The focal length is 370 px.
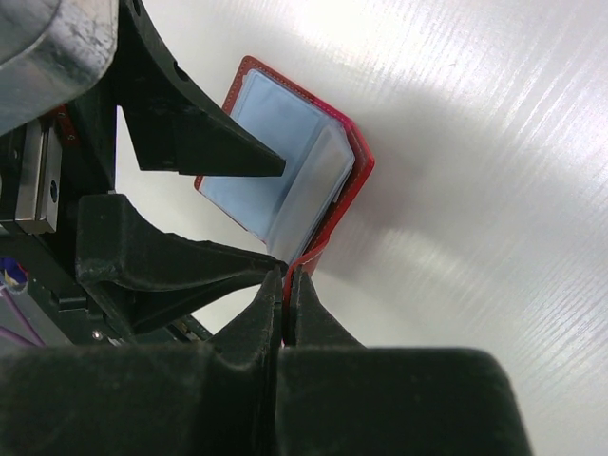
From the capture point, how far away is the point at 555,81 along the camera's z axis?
16.8 cm

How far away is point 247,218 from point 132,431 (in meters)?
0.230

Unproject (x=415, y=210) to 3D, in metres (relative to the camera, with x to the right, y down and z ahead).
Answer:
(0.061, -0.011, 0.210)

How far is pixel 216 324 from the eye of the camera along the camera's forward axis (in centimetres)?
30.7

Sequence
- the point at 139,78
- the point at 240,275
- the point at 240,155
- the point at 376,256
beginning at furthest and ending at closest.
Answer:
the point at 376,256 > the point at 240,155 > the point at 240,275 > the point at 139,78

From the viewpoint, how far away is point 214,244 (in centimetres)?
14.7

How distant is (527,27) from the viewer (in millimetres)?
169

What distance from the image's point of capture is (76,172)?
0.127 metres

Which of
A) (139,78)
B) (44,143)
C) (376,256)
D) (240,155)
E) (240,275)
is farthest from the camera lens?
(376,256)

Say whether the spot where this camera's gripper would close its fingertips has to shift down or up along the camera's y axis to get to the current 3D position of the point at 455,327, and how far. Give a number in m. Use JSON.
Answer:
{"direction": "down", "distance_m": 0.036}

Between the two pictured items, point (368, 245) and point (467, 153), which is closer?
point (467, 153)

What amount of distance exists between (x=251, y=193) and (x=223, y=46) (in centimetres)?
10.1

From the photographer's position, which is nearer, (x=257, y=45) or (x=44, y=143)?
(x=44, y=143)

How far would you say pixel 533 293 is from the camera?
0.622 ft

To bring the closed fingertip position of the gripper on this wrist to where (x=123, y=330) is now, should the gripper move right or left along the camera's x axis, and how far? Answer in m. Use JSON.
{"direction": "left", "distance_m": 0.068}

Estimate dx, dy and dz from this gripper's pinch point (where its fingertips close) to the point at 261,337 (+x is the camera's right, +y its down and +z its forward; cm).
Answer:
(-0.4, 0.4, -6.6)

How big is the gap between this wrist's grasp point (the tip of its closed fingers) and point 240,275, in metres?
0.036

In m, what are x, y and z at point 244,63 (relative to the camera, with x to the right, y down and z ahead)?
(-0.040, -0.109, 0.241)

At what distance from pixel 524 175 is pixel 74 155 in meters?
0.192

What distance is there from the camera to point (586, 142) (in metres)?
0.167

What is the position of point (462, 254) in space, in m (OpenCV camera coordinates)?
(0.085, 0.013, 0.203)

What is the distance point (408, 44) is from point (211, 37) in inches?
5.38

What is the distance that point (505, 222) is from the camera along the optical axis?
0.189 metres

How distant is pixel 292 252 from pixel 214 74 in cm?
14.6

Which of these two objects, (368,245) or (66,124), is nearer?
(66,124)

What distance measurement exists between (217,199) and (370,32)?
145mm

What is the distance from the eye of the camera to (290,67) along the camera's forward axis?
0.229 meters
